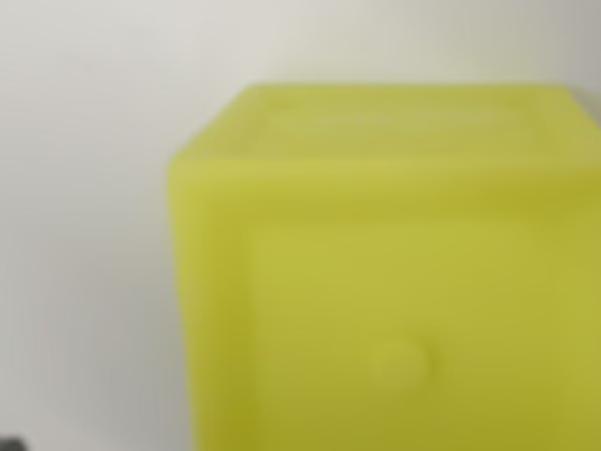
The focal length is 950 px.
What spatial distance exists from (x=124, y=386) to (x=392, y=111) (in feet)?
0.252

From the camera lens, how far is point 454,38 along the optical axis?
15.7cm

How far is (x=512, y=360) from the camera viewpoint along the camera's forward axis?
0.117 metres

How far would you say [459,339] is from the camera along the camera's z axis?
0.117 m

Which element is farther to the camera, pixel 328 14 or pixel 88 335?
pixel 88 335

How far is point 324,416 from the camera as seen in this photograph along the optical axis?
0.402ft

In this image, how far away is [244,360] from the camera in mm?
122

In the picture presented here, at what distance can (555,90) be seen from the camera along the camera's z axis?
0.153 meters

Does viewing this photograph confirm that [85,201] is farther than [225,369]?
Yes

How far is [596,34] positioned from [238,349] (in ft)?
0.265

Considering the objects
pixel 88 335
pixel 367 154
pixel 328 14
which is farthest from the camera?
pixel 88 335

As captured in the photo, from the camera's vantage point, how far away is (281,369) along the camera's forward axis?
12.2cm

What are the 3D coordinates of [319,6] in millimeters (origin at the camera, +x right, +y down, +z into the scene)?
(3, -36, 158)

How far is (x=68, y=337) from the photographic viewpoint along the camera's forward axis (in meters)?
0.180

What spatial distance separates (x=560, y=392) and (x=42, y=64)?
103 millimetres

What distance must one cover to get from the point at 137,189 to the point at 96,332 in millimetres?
28

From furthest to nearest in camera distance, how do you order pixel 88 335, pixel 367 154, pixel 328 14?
pixel 88 335
pixel 328 14
pixel 367 154

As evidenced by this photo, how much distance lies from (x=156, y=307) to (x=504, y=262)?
81mm

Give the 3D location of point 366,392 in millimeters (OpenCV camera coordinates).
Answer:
(8, 21, 121)

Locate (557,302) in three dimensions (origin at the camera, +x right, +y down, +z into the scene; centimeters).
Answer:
(3.1, 0.9, 11.4)

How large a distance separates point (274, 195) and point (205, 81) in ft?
0.182

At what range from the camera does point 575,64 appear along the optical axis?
0.510ft
